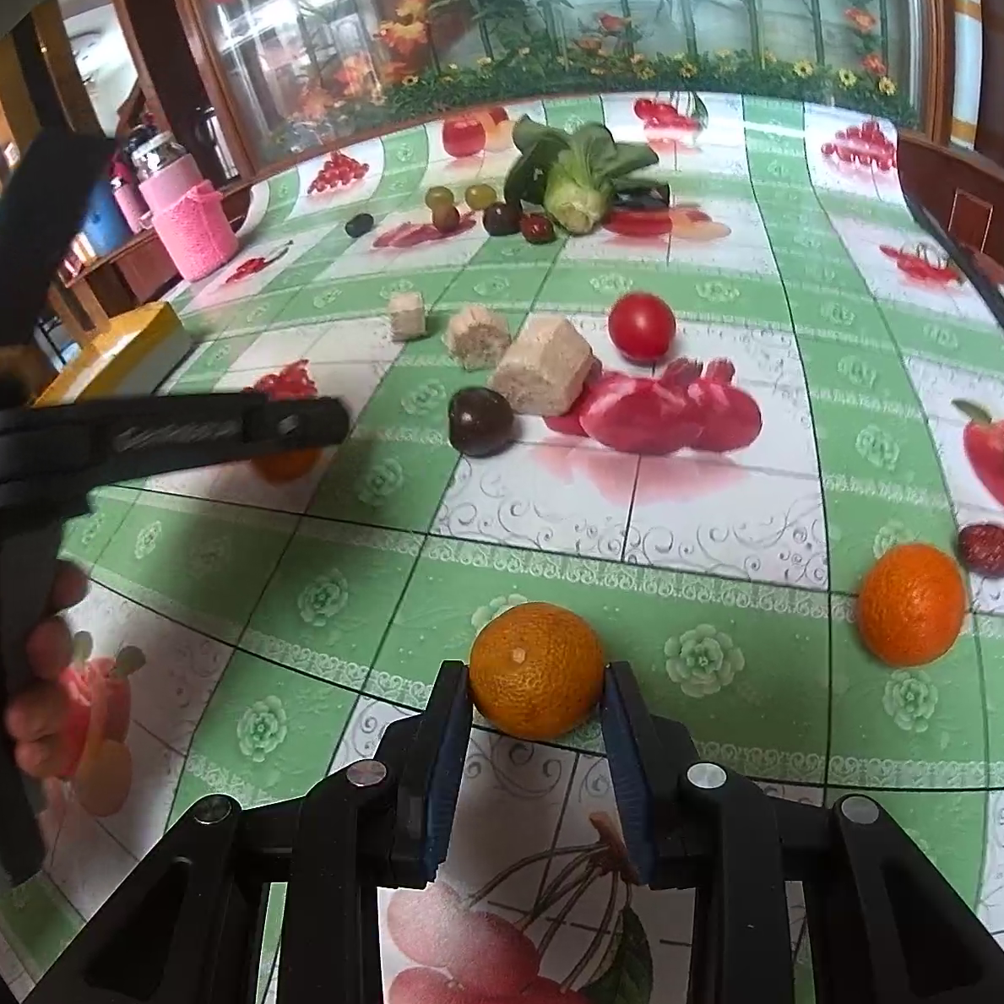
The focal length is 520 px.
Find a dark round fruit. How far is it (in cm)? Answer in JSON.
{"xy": [480, 414], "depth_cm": 18.1}
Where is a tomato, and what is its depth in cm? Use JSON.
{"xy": [639, 318], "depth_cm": 19.3}
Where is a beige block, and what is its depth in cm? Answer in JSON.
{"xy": [540, 376], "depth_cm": 18.1}
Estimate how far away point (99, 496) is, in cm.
23.8
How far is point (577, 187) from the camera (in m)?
0.281
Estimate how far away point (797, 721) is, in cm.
12.1
